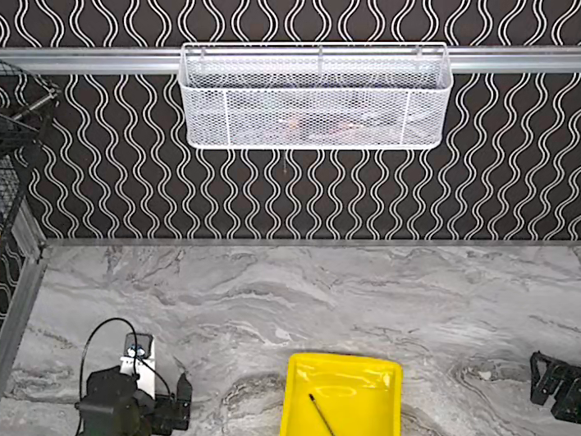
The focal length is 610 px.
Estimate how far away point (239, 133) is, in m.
0.923
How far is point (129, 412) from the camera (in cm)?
70.0
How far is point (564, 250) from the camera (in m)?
1.235
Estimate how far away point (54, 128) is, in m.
1.072
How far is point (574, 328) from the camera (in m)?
1.099
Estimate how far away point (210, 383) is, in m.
1.031
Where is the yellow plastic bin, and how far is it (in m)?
(361, 400), 1.007 m
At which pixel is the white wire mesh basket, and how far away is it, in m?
(338, 97), 0.615 m
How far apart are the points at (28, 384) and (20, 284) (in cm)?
28.5
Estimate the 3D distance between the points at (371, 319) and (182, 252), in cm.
40.0
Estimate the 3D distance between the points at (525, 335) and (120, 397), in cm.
73.2
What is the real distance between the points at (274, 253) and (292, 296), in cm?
11.4
